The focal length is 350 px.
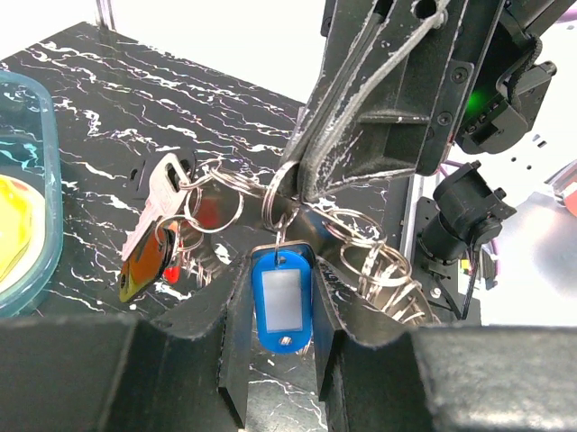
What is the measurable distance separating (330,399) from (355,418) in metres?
0.011

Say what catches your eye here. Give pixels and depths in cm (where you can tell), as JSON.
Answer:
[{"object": "silver key", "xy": [160, 205]}, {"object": "blue key tag", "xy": [281, 301], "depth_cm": 13.1}]

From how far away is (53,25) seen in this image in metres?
0.676

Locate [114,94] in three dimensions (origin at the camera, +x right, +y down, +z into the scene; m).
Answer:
(-0.304, -0.217, 0.606)

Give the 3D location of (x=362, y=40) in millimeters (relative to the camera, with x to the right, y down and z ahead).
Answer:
(26, -63, 124)

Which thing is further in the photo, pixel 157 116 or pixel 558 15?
pixel 157 116

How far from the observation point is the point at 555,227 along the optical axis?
63.8cm

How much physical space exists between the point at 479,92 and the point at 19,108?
2.048ft

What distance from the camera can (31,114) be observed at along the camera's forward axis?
0.533 meters

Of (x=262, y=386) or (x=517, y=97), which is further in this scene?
(x=262, y=386)

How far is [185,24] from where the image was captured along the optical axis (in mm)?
721

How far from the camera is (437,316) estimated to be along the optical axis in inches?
18.17

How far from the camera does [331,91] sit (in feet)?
0.379

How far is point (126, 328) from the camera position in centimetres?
3.6

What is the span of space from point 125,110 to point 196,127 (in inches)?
4.72

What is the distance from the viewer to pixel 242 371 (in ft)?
0.335

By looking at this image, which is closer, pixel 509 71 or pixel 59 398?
pixel 59 398

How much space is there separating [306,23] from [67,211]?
514 millimetres
